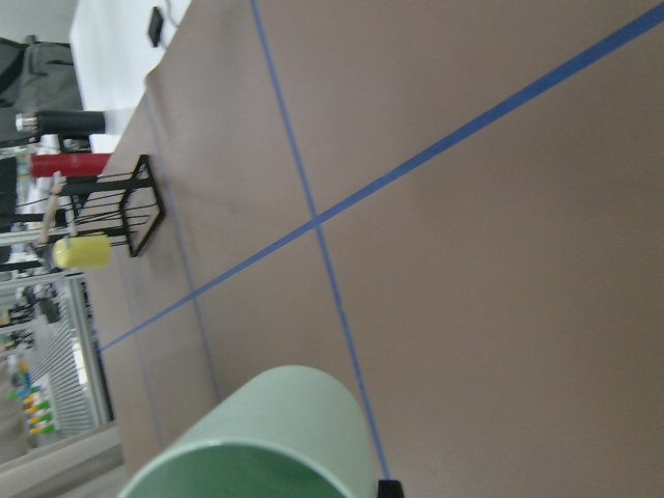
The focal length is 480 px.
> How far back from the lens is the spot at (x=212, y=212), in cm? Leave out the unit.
76
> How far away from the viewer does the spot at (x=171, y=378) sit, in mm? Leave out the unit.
1021
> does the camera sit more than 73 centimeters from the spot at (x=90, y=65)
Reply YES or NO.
YES
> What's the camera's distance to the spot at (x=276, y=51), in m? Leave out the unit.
0.56
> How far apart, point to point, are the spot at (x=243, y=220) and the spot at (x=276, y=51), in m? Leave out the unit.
0.24
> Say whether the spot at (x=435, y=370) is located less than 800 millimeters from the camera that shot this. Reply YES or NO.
YES
